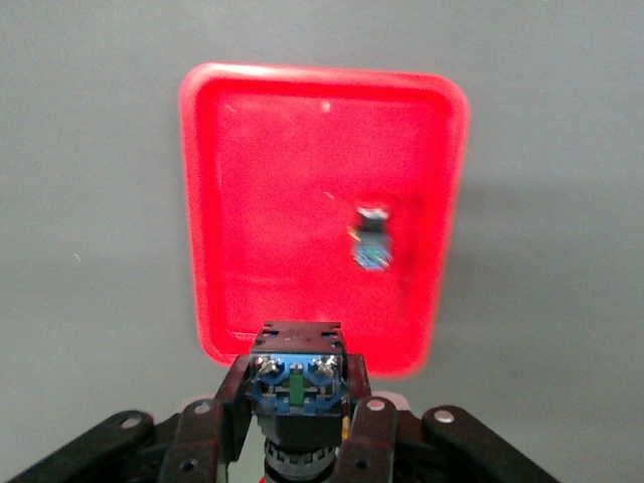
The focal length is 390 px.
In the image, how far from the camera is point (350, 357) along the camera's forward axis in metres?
0.15

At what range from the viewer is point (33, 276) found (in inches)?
18.36

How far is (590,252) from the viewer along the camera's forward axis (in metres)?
0.43

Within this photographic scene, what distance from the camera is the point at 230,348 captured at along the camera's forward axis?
482mm

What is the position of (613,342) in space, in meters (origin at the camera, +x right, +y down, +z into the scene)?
(0.353, 0.119, 0.474)

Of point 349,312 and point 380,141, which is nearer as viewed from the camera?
point 380,141

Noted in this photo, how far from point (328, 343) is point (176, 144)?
334mm

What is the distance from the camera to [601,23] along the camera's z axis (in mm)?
350

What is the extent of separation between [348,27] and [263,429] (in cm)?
34.8

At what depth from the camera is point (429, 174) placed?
0.40 metres

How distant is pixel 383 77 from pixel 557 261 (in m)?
0.28

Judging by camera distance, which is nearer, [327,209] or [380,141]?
[380,141]

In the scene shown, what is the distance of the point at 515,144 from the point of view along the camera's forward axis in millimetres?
392

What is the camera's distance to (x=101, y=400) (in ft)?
1.76

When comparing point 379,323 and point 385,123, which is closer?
point 385,123

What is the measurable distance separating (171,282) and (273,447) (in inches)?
14.28

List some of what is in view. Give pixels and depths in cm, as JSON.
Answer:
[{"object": "red tray", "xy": [253, 201], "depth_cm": 42.2}]

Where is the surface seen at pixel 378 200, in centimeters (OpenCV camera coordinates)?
(5.7, -4.8, 41.7)
